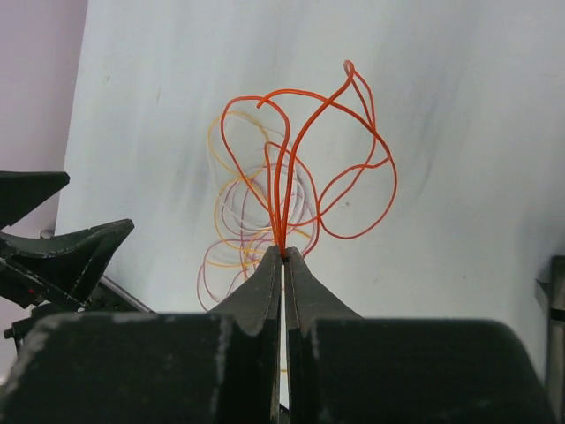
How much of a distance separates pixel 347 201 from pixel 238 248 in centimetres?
15.4

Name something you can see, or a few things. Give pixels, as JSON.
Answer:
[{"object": "orange-red cable", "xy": [312, 146]}]

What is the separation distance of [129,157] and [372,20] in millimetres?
407

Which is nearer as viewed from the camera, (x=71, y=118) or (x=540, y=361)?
(x=540, y=361)

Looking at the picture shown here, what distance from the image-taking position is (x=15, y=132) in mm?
620

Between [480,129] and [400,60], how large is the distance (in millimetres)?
99

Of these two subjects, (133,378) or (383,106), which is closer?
(133,378)

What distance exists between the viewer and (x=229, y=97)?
0.433 m

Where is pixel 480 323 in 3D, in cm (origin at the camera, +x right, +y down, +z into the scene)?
(1.9, 1.1, 3.4)

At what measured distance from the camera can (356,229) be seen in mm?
348

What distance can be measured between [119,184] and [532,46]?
21.96 inches

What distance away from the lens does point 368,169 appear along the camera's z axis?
0.340 meters

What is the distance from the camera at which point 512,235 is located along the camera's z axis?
0.277 m

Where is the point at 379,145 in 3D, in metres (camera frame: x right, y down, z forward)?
(0.090, -0.067, 0.334)

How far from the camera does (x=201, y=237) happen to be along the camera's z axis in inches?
18.23

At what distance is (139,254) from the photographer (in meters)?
0.538

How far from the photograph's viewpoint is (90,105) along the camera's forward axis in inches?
23.82

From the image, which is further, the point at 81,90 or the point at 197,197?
the point at 81,90
